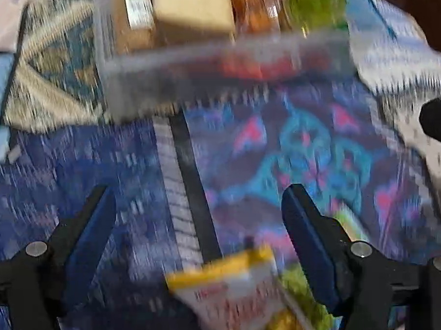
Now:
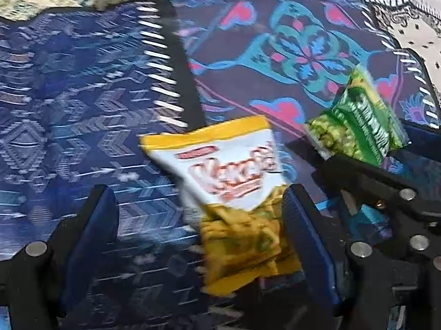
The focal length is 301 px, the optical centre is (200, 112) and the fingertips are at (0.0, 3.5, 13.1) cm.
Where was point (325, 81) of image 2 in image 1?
[329, 198]
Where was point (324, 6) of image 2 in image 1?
[332, 111]
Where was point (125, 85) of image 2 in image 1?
[147, 218]
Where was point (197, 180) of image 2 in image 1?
[212, 318]
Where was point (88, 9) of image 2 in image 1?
[106, 125]
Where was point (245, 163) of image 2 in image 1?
[251, 296]
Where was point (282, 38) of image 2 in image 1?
[290, 157]
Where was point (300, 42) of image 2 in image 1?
[308, 158]
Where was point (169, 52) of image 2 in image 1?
[186, 181]
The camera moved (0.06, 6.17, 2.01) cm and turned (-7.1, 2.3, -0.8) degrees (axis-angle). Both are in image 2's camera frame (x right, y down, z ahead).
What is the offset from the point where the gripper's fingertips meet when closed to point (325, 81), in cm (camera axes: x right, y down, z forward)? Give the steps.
Same point in image 1: (329, 198)
Lens distortion: too large to triangulate
Depth ≈ 19.3 cm
Right of the camera ≈ 8.6 cm
Down from the camera ≈ -2.1 cm
From the fingertips = (right, down, depth) - fingertips = (8.6, -2.1, 19.3) - (0.0, 3.5, 13.1) = (8.6, -5.6, 6.2) cm
Between the fingers? no
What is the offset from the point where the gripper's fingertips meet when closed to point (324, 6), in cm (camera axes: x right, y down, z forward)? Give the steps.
Same point in image 1: (332, 111)
Lens distortion: too large to triangulate
Depth ≈ 24.1 cm
Right of the camera ≈ 11.1 cm
Down from the camera ≈ -9.5 cm
From the fingertips = (right, down, depth) - fingertips = (11.1, -9.5, 24.1) - (0.0, 3.5, 13.1) = (11.1, -13.0, 11.0) cm
Between the fingers? no
